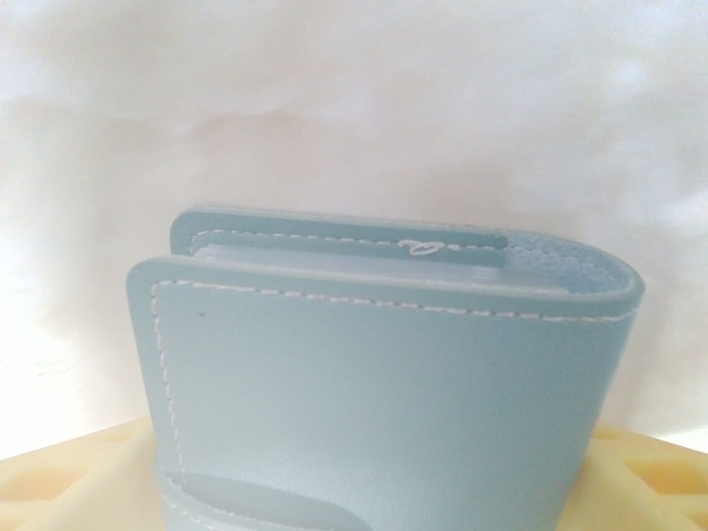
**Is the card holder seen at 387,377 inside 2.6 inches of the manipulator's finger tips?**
yes

